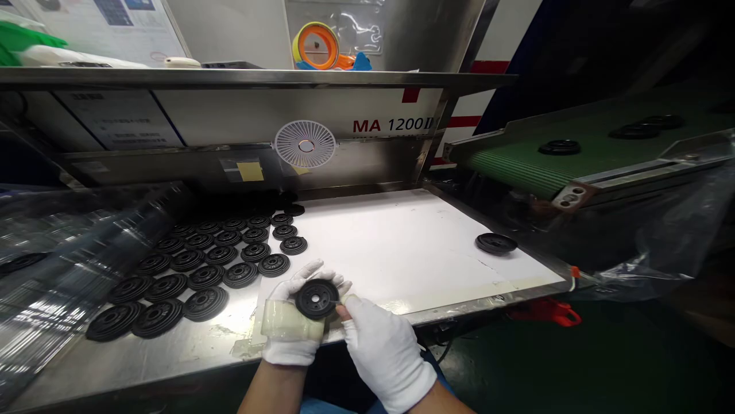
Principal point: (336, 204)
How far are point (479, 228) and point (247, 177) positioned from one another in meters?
0.721

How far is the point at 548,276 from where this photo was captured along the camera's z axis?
35.0 cm

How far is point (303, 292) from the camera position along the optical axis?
0.269m

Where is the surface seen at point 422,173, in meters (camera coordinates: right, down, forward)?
(0.348, -0.165, 0.727)

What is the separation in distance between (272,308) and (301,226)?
288 mm

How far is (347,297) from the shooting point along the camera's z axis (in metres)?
0.256

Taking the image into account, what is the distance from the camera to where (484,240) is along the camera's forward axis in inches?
16.26

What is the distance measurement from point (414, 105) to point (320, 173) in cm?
44.4

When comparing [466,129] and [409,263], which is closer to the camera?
[409,263]

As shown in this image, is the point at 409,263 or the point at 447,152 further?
the point at 447,152

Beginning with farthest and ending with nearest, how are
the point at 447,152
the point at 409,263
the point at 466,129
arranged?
the point at 466,129 → the point at 447,152 → the point at 409,263

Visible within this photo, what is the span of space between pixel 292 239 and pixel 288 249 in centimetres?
3.3

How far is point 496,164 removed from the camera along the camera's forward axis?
0.439m

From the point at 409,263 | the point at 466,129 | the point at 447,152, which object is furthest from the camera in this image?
the point at 466,129

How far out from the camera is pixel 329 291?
0.280 m

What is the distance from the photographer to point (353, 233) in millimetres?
463

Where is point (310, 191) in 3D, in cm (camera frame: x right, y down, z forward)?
(-11.0, -7.5, 78.1)

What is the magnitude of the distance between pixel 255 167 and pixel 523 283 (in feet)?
2.480

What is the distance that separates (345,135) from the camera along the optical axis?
646 millimetres

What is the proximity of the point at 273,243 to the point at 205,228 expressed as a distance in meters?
0.201

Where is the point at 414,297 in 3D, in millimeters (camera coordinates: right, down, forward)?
(137, 215, 314)

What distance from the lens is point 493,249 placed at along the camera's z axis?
1.294 feet
